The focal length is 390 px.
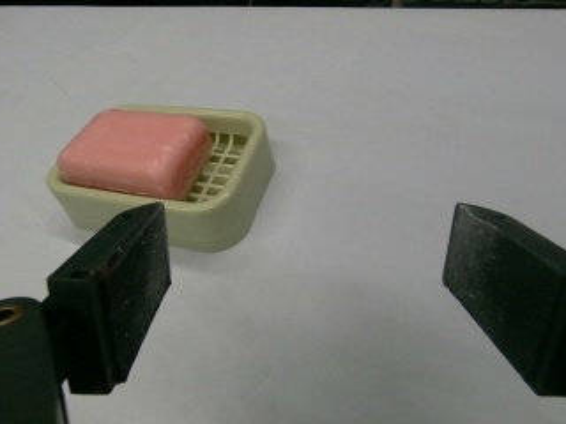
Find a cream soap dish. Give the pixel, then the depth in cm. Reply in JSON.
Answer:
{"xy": [243, 200], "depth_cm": 20.7}

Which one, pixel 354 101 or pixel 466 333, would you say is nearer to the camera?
pixel 466 333

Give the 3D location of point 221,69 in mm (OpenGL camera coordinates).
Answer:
(-54, 126, -339)

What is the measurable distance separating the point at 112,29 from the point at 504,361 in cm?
47.7

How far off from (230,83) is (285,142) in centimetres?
9.6

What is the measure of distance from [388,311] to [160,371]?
0.108 m

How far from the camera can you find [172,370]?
17.3 centimetres

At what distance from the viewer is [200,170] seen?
8.79 inches

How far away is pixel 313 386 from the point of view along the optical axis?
6.34 inches

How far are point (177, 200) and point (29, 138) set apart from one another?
19.4cm

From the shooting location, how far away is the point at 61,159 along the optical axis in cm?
21.3

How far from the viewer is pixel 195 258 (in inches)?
8.27

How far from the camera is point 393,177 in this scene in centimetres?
23.0

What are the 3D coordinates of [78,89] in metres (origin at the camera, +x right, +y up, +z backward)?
(-0.191, 0.115, -0.353)

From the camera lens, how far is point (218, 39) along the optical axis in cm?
37.9

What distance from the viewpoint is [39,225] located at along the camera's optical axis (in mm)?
243

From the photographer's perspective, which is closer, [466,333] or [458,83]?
[466,333]

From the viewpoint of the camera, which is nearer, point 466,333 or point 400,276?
point 466,333
